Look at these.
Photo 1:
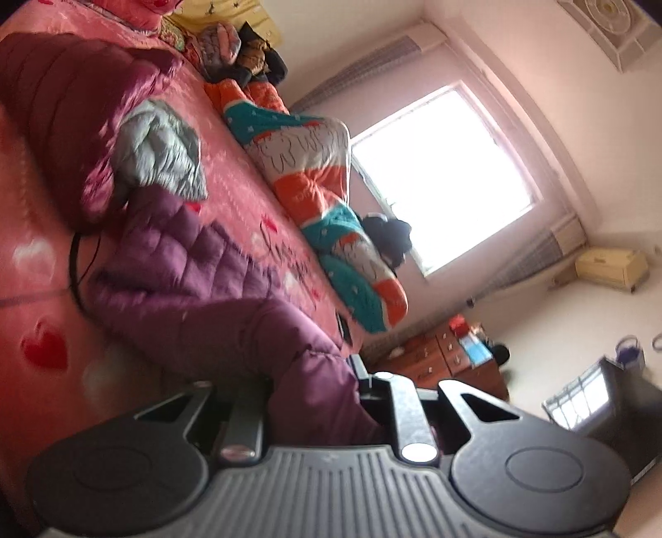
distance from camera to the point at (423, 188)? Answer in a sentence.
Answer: The depth of the point at (423, 188) is 235 cm.
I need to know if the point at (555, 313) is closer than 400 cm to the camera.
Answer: yes
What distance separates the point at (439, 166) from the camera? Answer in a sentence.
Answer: The z-distance from the camera to the point at (439, 166) is 229 cm.
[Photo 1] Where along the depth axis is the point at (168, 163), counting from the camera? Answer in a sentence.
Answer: The camera is separated from the point at (168, 163) by 42 cm.
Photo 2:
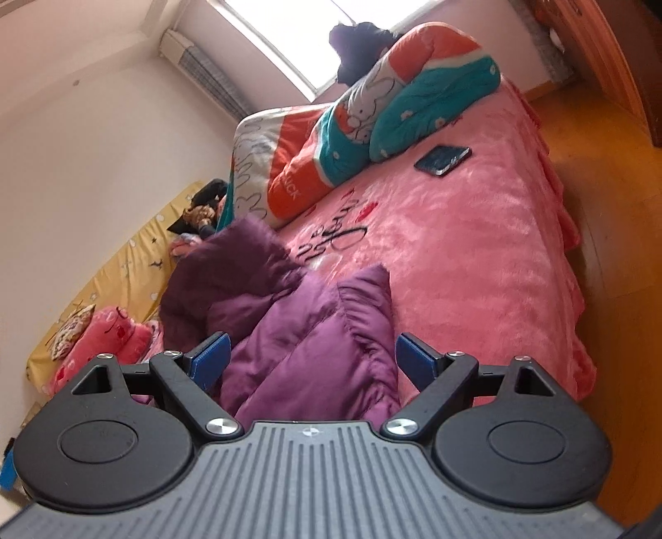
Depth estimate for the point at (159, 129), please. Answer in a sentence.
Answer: The distance from the camera to the point at (159, 129) is 182 cm.
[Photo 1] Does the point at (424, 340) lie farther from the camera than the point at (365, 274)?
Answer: yes
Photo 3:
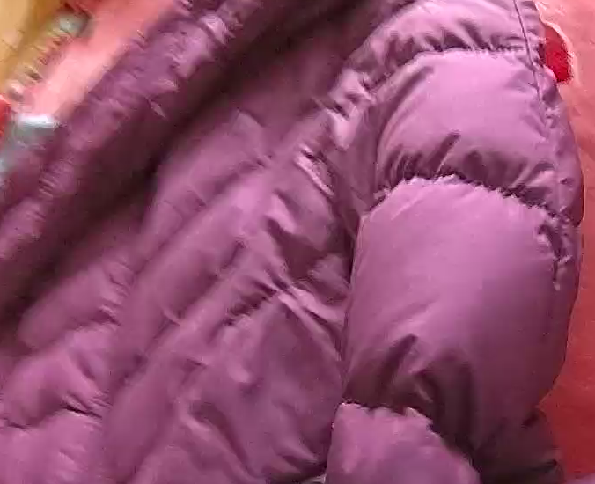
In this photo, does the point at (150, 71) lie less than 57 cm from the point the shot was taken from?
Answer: yes
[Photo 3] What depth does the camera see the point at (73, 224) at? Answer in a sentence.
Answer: In camera coordinates, the point at (73, 224) has a depth of 46 cm.
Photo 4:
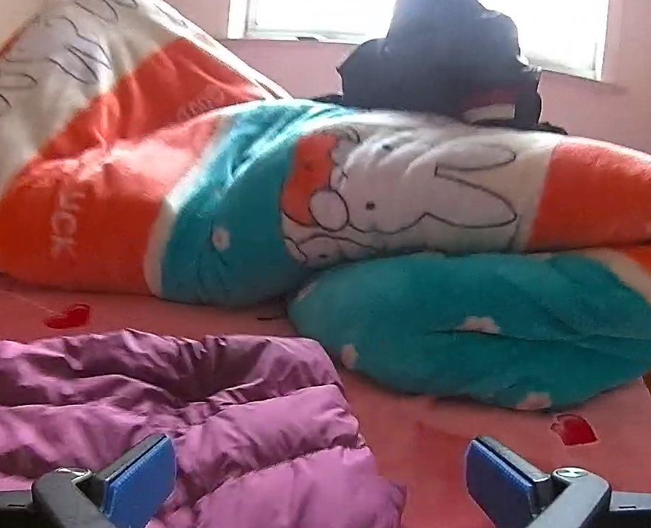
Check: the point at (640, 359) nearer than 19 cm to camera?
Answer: no
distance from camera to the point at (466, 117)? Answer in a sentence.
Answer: The distance between the lens and the point at (466, 117) is 65 cm.
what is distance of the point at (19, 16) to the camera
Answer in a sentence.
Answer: The point at (19, 16) sits 157 cm from the camera.
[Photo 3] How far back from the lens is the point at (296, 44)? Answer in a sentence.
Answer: Measured from the camera, the point at (296, 44) is 36 cm away.
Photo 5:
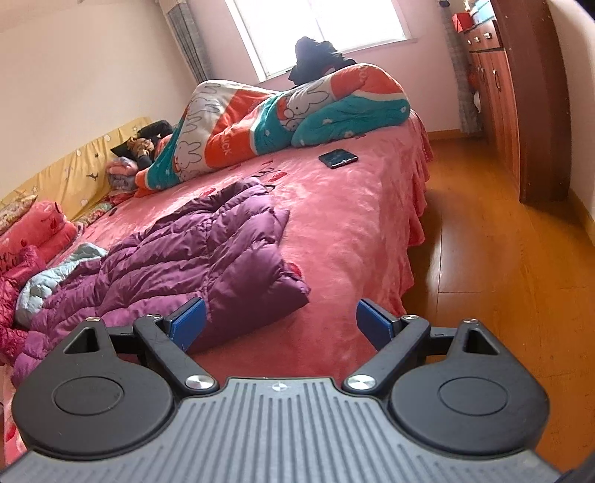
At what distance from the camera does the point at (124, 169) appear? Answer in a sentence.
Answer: The camera depth at the point at (124, 169) is 153 cm.
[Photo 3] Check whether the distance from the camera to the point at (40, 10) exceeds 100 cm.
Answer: yes
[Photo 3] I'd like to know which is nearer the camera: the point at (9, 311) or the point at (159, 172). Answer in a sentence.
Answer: Out of the point at (9, 311) and the point at (159, 172), closest to the camera is the point at (159, 172).
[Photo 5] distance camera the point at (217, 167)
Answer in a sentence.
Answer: The point at (217, 167) is at a depth of 103 cm.
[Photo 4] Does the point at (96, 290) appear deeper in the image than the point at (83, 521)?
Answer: yes
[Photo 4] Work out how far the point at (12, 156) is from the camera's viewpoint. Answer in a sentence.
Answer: The point at (12, 156) lies at roughly 62 cm from the camera.
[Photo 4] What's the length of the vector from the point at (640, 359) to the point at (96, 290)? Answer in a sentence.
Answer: A string stretched from the point at (640, 359) to the point at (96, 290) would measure 57 cm.
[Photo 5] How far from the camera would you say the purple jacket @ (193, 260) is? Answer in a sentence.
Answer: The distance from the camera to the purple jacket @ (193, 260) is 34 cm.
